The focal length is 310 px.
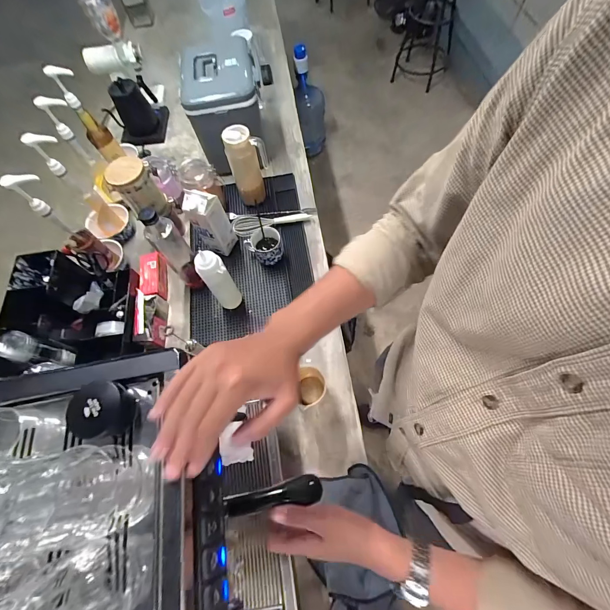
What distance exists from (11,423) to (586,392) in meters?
0.541

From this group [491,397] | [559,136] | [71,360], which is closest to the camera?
[559,136]

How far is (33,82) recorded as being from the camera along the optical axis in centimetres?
77.8

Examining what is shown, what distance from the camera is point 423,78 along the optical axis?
7.480 feet

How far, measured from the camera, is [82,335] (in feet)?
2.695

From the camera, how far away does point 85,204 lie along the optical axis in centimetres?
92.7

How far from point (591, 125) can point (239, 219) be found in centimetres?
93.1

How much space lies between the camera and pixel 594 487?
20.8 centimetres

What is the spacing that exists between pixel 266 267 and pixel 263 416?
0.687 meters

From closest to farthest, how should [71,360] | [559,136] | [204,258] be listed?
[559,136]
[204,258]
[71,360]

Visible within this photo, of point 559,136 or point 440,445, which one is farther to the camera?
point 440,445

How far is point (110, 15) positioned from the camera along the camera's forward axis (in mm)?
1056

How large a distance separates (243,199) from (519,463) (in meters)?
1.036

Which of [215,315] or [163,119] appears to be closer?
[215,315]

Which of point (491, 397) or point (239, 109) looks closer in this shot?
point (491, 397)

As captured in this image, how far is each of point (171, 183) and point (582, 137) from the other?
103.0cm

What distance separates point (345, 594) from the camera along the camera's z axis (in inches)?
24.34

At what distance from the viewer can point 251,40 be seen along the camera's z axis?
3.488ft

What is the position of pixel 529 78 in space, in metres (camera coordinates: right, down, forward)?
(0.167, -0.168, 0.231)

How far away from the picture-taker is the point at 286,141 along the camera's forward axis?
3.759 feet

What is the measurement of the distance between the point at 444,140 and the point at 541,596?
2.793 m

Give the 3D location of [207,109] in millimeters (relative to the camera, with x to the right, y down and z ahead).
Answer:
(-281, -564, 899)

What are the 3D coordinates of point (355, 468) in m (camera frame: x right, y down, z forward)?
(0.118, 0.379, 0.723)
